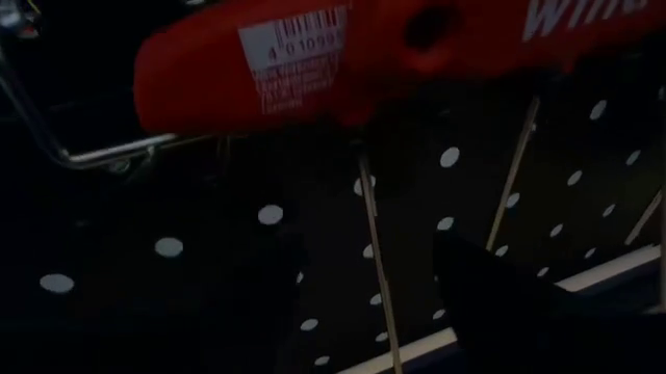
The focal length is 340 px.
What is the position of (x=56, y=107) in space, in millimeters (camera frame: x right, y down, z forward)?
(-62, -18, 74)

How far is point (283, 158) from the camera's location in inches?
3.82

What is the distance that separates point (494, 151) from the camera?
122 mm

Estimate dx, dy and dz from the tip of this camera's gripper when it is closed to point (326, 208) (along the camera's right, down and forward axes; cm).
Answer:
(-1.3, -1.3, 0.3)

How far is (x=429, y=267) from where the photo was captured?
0.150 meters

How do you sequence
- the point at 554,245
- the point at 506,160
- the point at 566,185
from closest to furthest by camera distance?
1. the point at 506,160
2. the point at 566,185
3. the point at 554,245

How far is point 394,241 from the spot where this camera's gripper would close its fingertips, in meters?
0.027

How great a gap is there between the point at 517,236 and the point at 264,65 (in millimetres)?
147

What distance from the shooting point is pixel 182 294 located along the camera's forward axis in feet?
0.375

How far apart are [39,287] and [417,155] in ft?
0.396

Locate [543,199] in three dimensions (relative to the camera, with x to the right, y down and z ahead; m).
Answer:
(0.092, 0.004, 0.148)

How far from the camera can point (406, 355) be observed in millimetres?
187

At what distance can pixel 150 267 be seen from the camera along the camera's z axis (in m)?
0.104

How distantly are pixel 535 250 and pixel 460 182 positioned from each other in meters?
0.078

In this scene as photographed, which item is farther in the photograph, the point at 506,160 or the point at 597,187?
the point at 597,187

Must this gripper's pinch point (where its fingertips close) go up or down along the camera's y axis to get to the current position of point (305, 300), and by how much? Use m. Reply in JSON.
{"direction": "down", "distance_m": 0.026}

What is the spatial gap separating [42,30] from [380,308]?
147 millimetres

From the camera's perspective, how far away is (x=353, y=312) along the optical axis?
151 millimetres

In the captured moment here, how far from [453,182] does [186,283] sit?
10.0 cm

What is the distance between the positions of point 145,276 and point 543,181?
0.155 m

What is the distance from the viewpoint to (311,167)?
10.2 cm

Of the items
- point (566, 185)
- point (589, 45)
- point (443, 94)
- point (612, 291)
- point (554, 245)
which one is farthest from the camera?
point (612, 291)

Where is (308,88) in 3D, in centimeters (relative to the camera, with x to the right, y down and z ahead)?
(-0.5, -1.8, 5.9)

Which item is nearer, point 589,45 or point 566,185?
point 589,45

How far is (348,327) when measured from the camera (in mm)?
156

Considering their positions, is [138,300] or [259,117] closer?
[259,117]

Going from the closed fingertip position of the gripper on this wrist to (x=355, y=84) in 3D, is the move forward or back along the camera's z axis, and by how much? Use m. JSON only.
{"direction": "back", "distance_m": 0.050}
